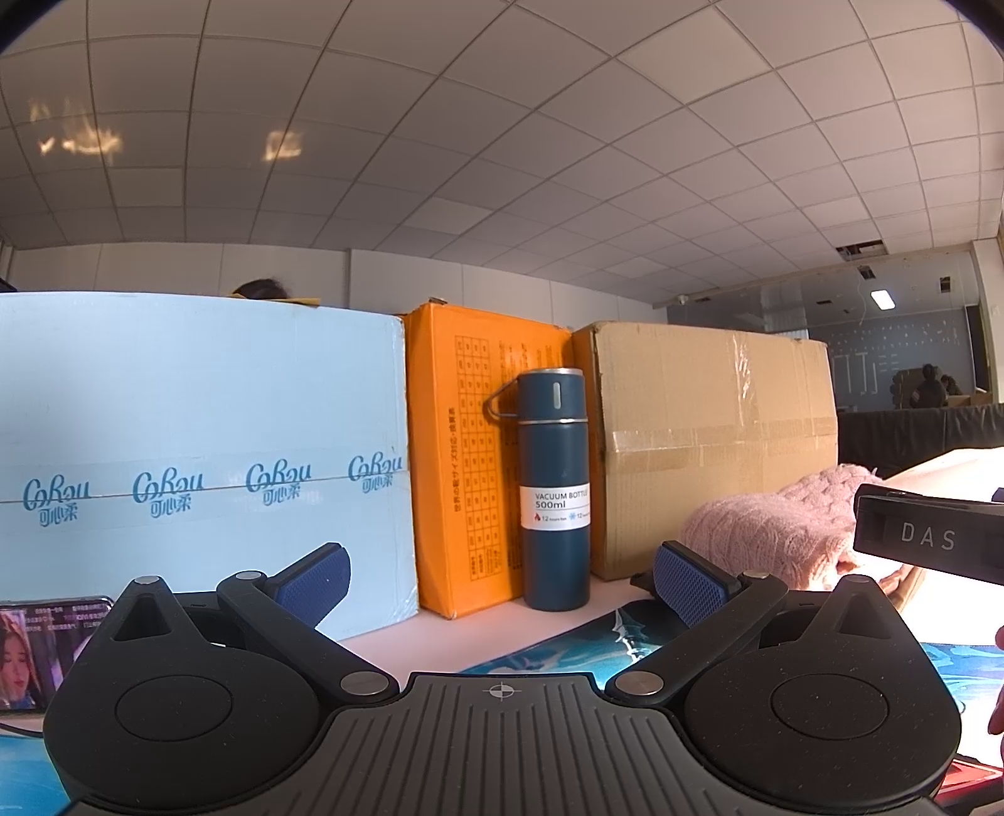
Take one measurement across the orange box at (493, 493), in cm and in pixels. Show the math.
Actual size: about 28.8 cm
Edges: (487, 312), (497, 603)
Apparent size = sqrt((497 - 487)^2 + (603 - 312)^2) = 291 px
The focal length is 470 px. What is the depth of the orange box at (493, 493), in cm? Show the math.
Depth = focal length * actual size / apparent size = 470 * 28.8 / 291 = 46.5 cm
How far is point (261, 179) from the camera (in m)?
2.554
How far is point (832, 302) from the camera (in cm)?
488.6
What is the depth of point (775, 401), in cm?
55.4
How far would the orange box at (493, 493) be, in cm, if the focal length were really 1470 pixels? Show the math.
Depth = focal length * actual size / apparent size = 1470 * 28.8 / 291 = 145.5 cm
